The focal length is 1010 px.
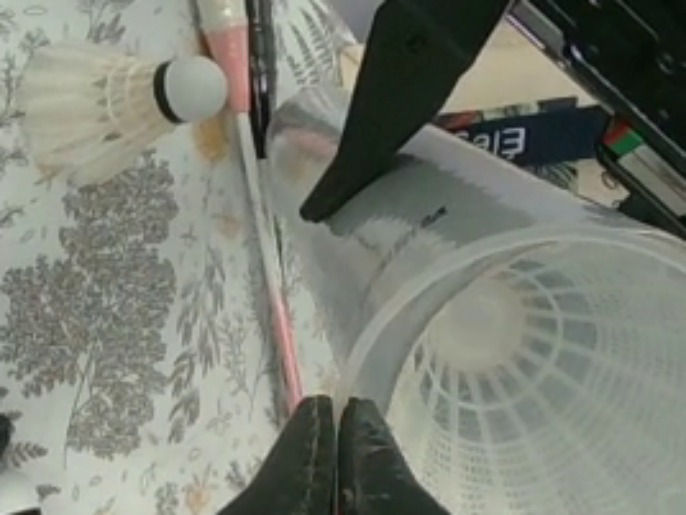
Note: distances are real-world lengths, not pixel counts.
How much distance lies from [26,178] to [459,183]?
0.900 ft

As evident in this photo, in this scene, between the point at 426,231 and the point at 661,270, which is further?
the point at 426,231

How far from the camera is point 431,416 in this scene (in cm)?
19.2

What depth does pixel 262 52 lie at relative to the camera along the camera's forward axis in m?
0.553

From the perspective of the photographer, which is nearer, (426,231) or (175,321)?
(426,231)

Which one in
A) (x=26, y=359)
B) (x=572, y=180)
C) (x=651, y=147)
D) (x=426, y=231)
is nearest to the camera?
(x=426, y=231)

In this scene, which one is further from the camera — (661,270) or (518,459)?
(518,459)

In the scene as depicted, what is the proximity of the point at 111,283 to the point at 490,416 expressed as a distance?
302mm

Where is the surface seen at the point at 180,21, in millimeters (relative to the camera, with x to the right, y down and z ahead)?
(-84, -122, 525)

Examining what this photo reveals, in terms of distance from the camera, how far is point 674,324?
0.165 metres

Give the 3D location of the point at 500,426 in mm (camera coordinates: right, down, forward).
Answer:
(30, 32, 191)

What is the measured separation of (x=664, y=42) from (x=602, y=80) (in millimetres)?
17

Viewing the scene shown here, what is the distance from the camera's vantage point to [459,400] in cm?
19.5

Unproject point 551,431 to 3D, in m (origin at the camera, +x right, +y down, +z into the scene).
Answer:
(0.039, 0.032, 0.186)

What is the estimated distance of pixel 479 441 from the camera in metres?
0.190

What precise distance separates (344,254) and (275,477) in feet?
0.387

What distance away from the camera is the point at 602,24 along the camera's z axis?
0.206 meters

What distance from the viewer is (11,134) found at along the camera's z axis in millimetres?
421

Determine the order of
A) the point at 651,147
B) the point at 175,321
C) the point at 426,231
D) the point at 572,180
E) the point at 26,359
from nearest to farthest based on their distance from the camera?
the point at 426,231 → the point at 651,147 → the point at 26,359 → the point at 175,321 → the point at 572,180

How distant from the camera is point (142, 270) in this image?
0.482 meters

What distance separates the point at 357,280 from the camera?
0.656ft

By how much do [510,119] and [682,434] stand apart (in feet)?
1.469

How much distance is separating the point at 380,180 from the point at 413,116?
22mm
